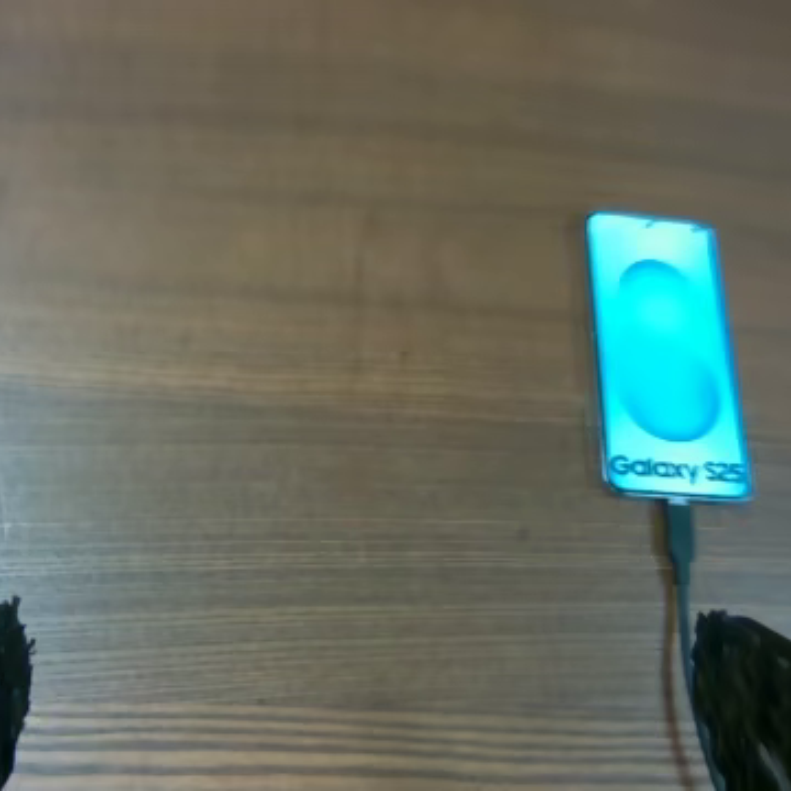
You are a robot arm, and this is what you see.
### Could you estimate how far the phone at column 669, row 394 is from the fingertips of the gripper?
276 mm.

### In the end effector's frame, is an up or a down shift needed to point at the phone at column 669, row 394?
Down.

